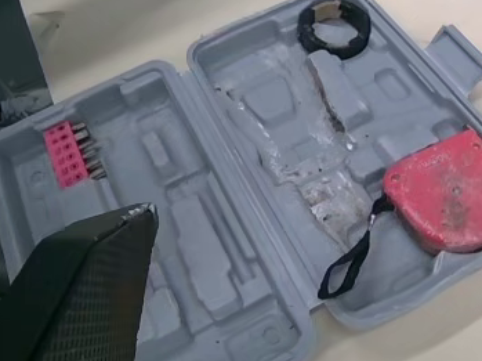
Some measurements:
To grab the black tape roll, should the gripper move toward the right or left side of the image?
1: left 2: right
Answer: 2: right
In the picture, is moving to the black tape roll from the centre a move away from or towards the right edge?
1: towards 2: away from
Answer: 1: towards
